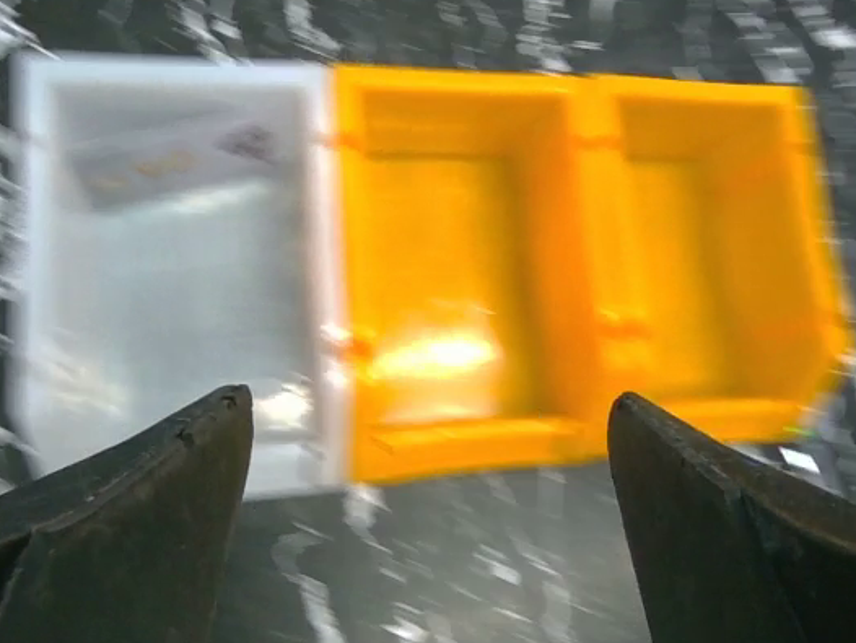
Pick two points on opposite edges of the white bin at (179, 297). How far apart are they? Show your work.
Real size ≈ 13.1 cm
Edge pixels: (24, 274), (340, 278)
Size in the image = √((340 - 24)² + (278 - 274)²) = 316 px
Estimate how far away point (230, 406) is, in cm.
13.7
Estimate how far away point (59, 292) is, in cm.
30.6
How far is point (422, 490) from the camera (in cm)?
35.7
